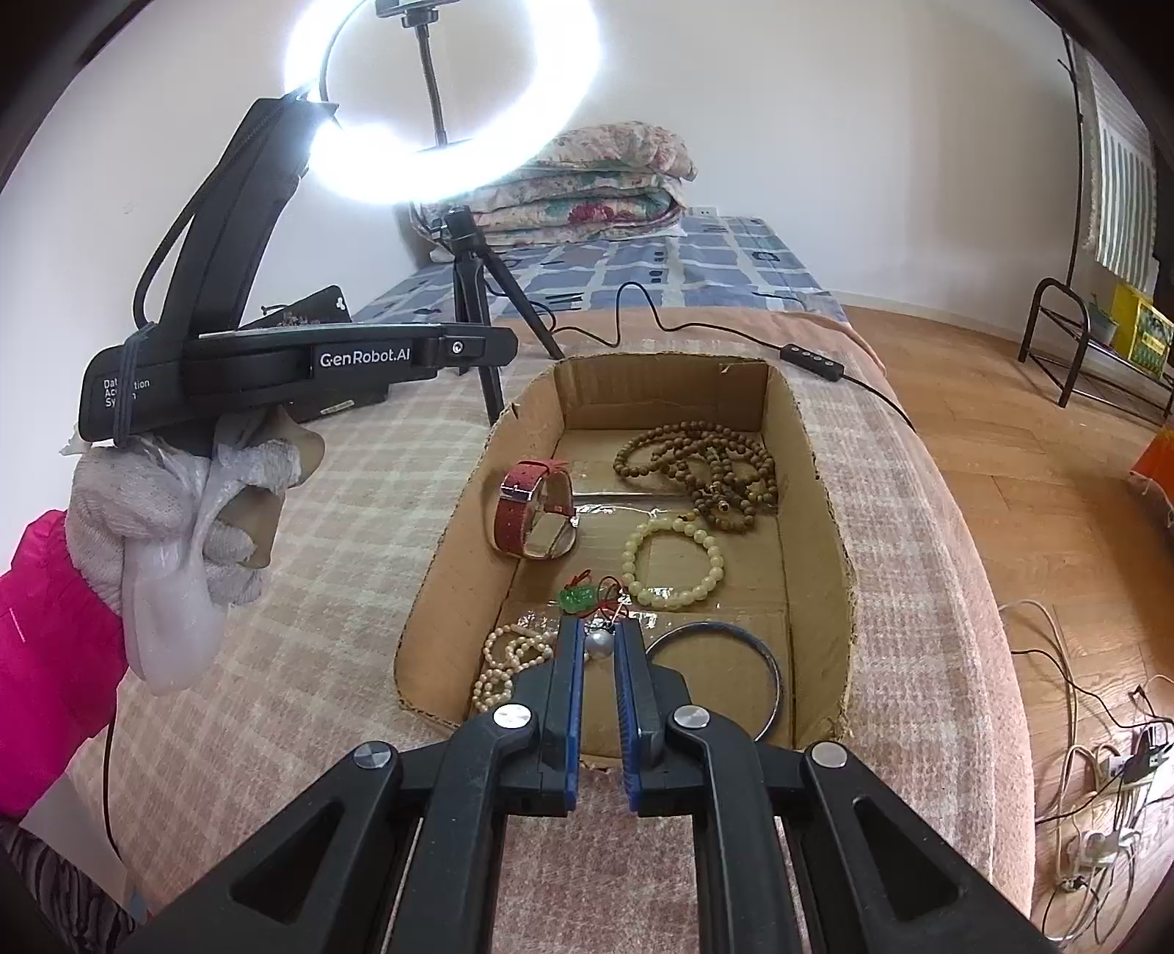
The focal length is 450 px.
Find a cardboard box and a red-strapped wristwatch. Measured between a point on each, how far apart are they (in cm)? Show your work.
Cardboard box: at (784, 588), depth ≈ 22.5 cm
Red-strapped wristwatch: at (536, 488), depth ≈ 22.9 cm
Difference in the image plane ≈ 14.2 cm
Depth difference = 22.9 - 22.5 = 0.4 cm
Total distance = sqrt(difference in the image plane^2 + depth difference^2) = sqrt(14.2^2 + 0.4^2) = 14.2 cm
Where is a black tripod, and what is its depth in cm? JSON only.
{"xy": [470, 249], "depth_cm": 34.1}
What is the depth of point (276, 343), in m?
0.090
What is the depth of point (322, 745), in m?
0.191
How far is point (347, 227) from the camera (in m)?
0.807
